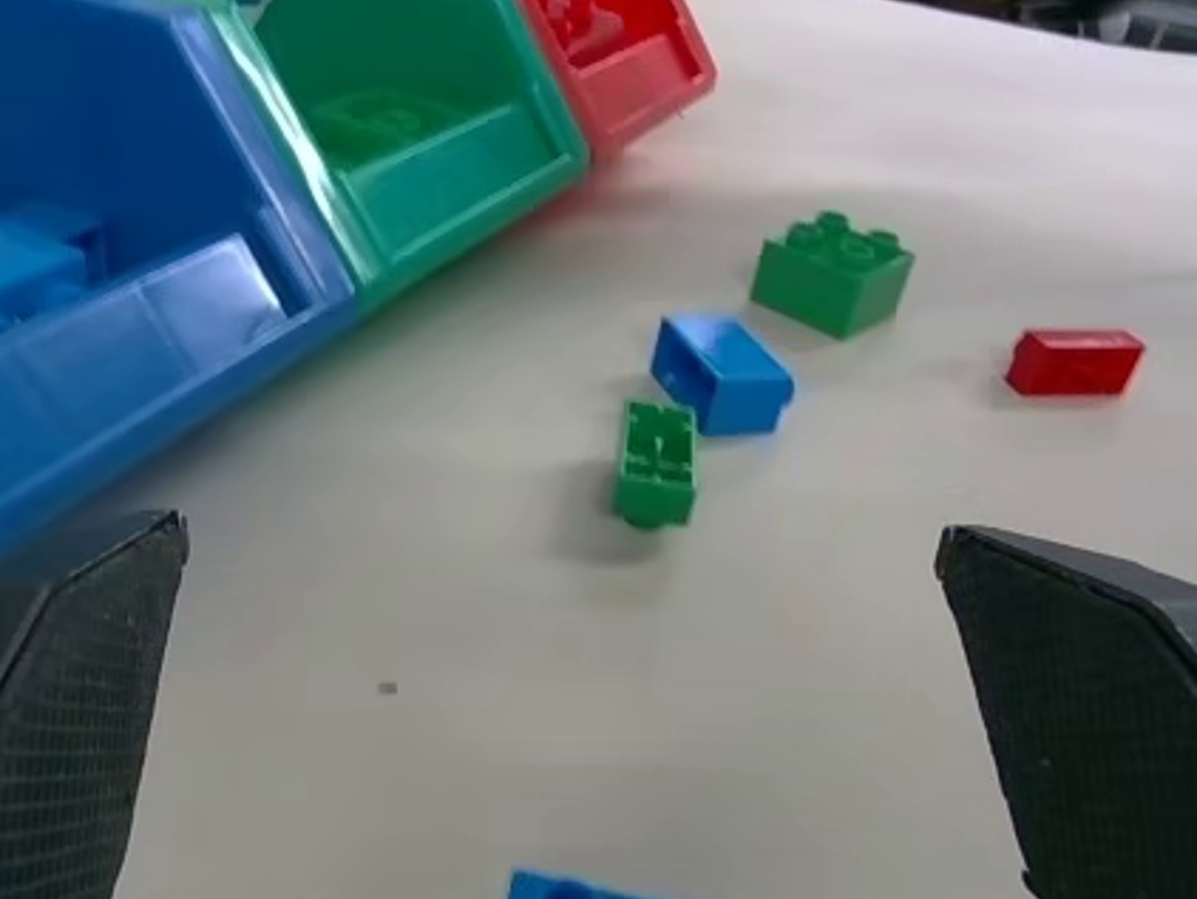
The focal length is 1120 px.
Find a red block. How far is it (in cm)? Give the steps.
Location: (1050, 361)
Endpoints: (1014, 363), (1136, 363)
Size in the image = 1136 - 1014 = 122 px
Real size ≈ 3.2 cm
Distance = focal length · real size / size in the image = 1120 · 3.2 / 122 = 29.4 cm
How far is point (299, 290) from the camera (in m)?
0.221
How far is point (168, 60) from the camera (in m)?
0.221
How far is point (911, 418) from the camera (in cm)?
28.0
